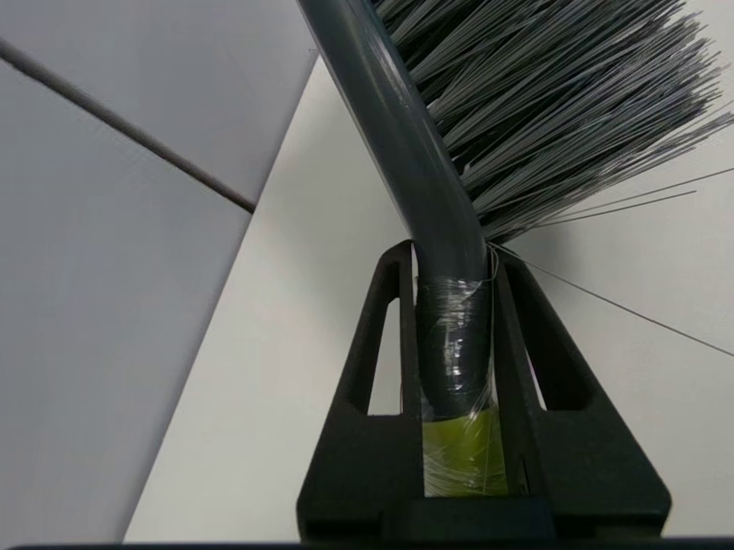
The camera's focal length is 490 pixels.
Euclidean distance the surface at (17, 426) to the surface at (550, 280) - 19.9 cm
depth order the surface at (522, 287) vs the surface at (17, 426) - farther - The surface at (17, 426)
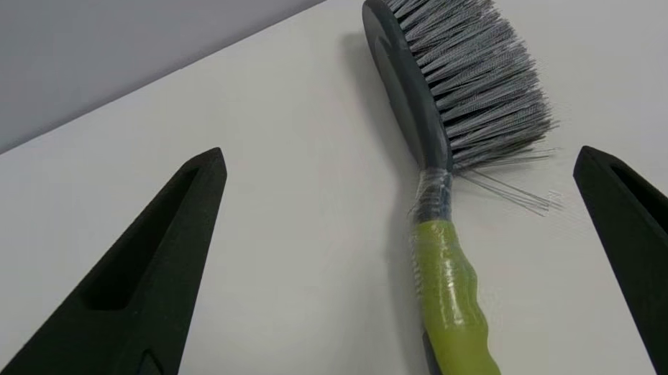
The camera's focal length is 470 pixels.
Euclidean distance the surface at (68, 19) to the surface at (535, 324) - 30.6 cm
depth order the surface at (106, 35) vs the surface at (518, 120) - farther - The surface at (106, 35)
